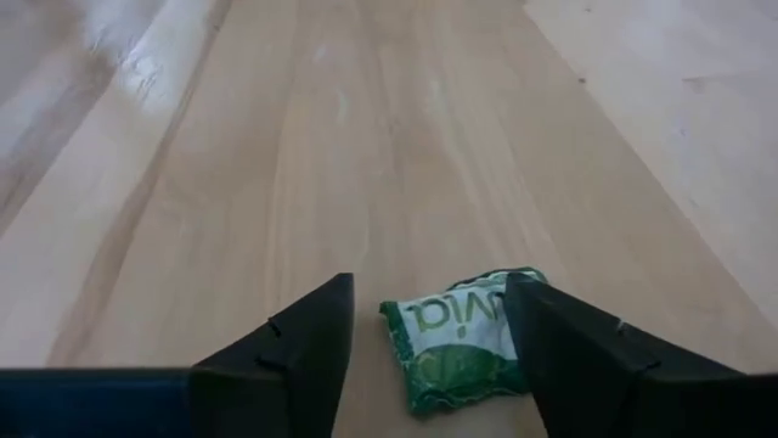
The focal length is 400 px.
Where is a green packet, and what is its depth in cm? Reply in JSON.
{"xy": [462, 341], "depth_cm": 9.8}
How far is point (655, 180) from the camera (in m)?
0.132
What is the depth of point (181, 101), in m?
0.167
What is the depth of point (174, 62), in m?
0.188
